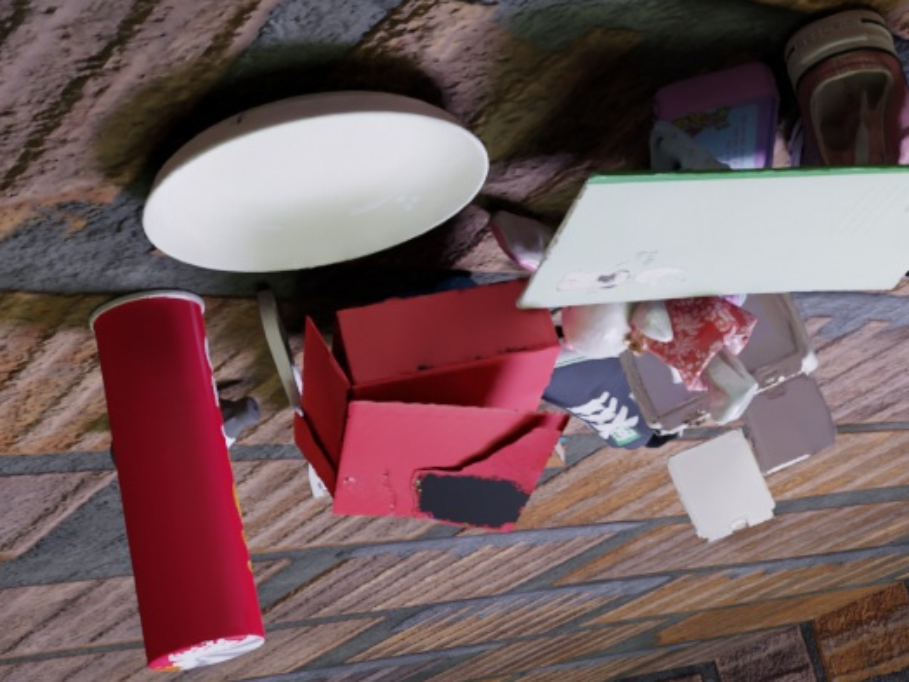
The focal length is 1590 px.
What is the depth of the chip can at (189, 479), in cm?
96.7
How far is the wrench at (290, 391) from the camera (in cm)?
112.8
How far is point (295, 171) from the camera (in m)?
0.837
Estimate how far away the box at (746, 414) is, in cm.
120.5
